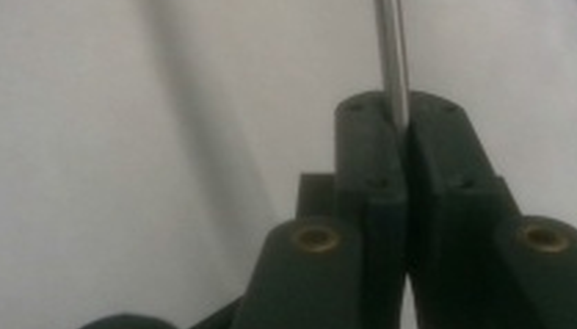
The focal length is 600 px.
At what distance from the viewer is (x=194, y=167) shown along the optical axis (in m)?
0.140

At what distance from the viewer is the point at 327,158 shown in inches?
5.89

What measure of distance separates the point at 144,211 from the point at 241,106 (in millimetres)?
33

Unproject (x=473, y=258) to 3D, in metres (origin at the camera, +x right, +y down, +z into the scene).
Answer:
(0.023, 0.012, 0.075)

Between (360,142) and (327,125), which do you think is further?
(327,125)

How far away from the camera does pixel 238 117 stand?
145 millimetres

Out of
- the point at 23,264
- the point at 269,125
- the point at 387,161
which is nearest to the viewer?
the point at 387,161

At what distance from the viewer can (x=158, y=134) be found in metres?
0.139

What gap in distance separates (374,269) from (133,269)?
7.0 centimetres

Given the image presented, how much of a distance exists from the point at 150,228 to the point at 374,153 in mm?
66

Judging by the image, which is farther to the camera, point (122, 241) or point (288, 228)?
point (122, 241)

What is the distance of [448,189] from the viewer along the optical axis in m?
0.074

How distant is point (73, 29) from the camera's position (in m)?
0.138

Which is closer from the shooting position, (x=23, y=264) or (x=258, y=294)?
(x=258, y=294)

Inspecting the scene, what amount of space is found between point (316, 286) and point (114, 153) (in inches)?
3.32

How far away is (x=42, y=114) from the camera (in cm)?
13.2

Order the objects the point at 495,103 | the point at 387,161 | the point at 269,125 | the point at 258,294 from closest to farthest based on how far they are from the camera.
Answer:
the point at 258,294 < the point at 387,161 < the point at 269,125 < the point at 495,103

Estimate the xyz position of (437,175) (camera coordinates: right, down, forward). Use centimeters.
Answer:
(1.9, 0.1, 7.6)

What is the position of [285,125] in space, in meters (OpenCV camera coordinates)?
(0.000, -0.010, 0.148)

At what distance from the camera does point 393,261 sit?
0.076 metres

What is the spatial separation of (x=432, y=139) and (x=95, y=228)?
0.254ft

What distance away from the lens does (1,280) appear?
0.124 m
